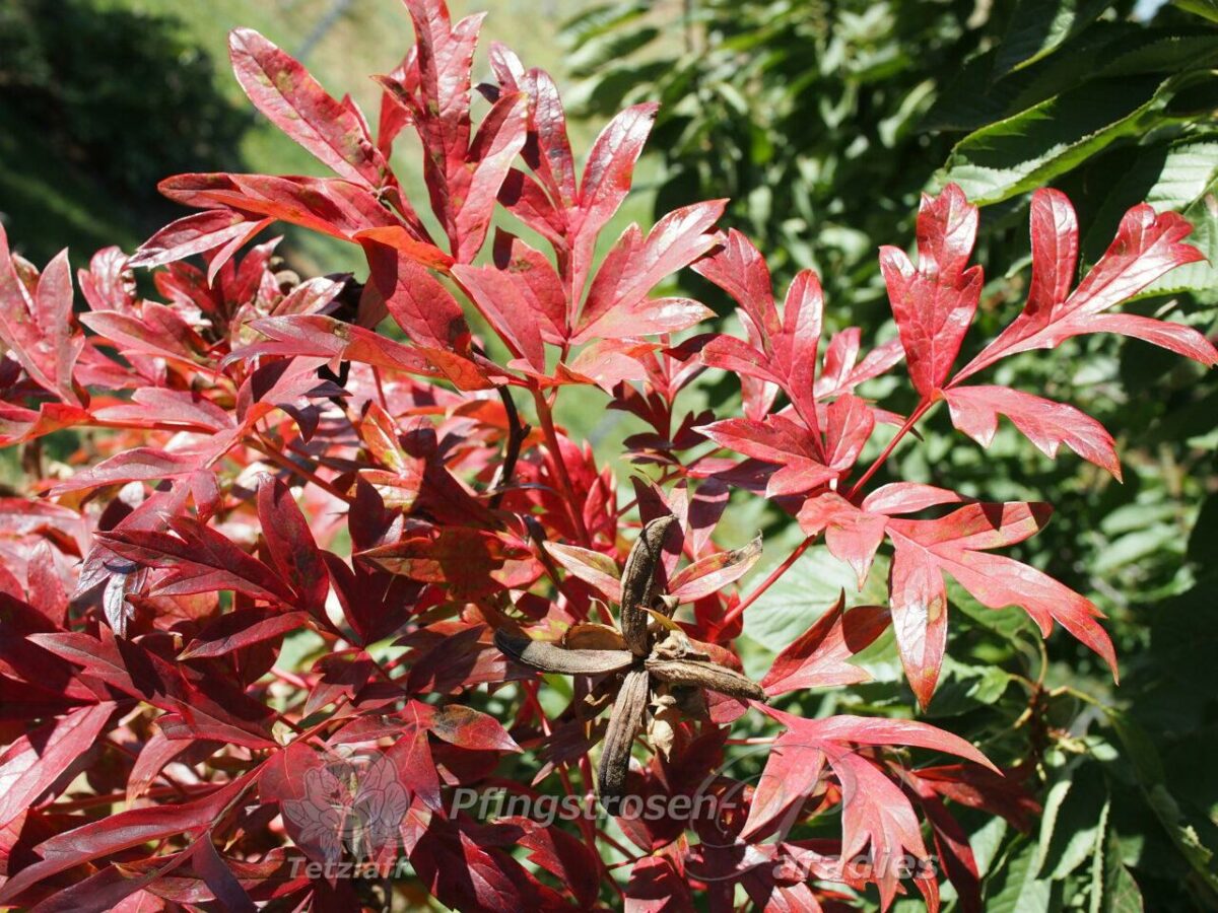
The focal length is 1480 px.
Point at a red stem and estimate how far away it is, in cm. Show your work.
Location: (560, 465)
Edge pixels: (535, 388), (586, 544)
Apparent size = √((586 - 535)² + (544 - 388)²) = 164 px
Real size ≈ 4.7 cm
Depth = focal length × real size / apparent size = 1480 × 4.7 / 164 = 42.4 cm
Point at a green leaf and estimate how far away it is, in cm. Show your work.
Location: (1058, 135)
Edge pixels: (938, 182), (1206, 74)
Apparent size = √((1206 - 938)² + (182 - 74)²) = 289 px
Real size ≈ 9.4 cm
Depth = focal length × real size / apparent size = 1480 × 9.4 / 289 = 48.1 cm
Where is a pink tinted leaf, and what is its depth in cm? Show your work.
Location: (1098, 287)
Edge pixels: (955, 377), (1196, 249)
Apparent size = √((1196 - 955)² + (377 - 249)²) = 273 px
Real size ≈ 7.3 cm
Depth = focal length × real size / apparent size = 1480 × 7.3 / 273 = 39.6 cm
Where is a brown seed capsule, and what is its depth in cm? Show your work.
Location: (641, 582)
Edge pixels: (629, 650), (657, 517)
Apparent size = √((657 - 629)² + (650 - 517)²) = 136 px
Real size ≈ 3.4 cm
Depth = focal length × real size / apparent size = 1480 × 3.4 / 136 = 37.0 cm
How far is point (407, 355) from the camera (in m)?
0.36
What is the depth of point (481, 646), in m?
0.39
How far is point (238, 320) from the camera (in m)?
0.44
